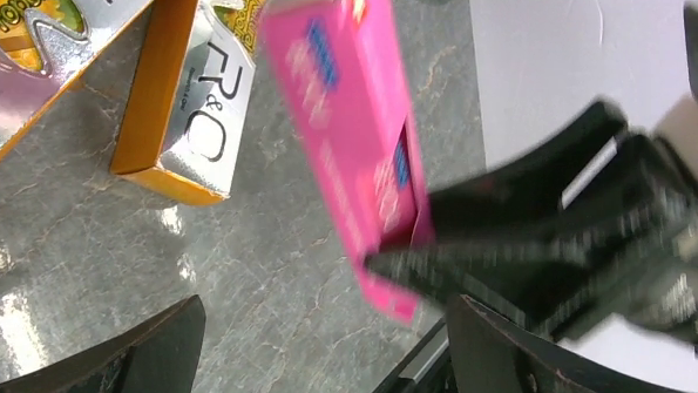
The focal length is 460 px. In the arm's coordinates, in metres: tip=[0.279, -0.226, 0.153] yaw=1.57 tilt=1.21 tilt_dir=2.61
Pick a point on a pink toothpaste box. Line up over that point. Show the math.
Pink toothpaste box: at (326, 24)
Where the gripper would land: (104, 297)
Offset right in the picture ≈ -0.022 m (measured parallel to the ground, though from here the point appears right of the landing spot)
Offset up in the picture ≈ 0.079 m
Picture right, in the arm's axes = (cos(yaw), sin(yaw)) = (cos(1.57), sin(1.57)) = (0.001, 1.000)
Picture up, in the arm's axes = (-sin(yaw), cos(yaw)) = (-1.000, 0.001)
Move = offset right × picture right + offset up × picture up = -0.022 × (0.001, 1.000) + 0.079 × (-1.000, 0.001) = (-0.079, -0.022) m
Goal = tip + move = (0.279, -0.226) + (-0.079, -0.022) = (0.200, -0.248) m
Distance to move = √((-0.079)² + (-0.022)²) = 0.082 m
Lined up before moving (within 0.02 m)? 0.082 ≥ 0.02, so no
